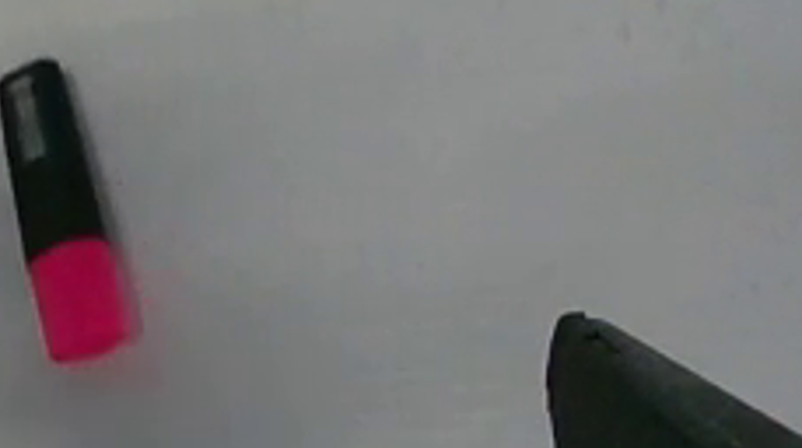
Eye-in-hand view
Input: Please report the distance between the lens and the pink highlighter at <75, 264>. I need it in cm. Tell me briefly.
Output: The estimated depth of the pink highlighter at <75, 264> from the camera is 42 centimeters.
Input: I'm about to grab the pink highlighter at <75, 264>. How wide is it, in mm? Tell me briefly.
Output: To fit around the pink highlighter at <75, 264>, the fingers should spread 26 millimeters.
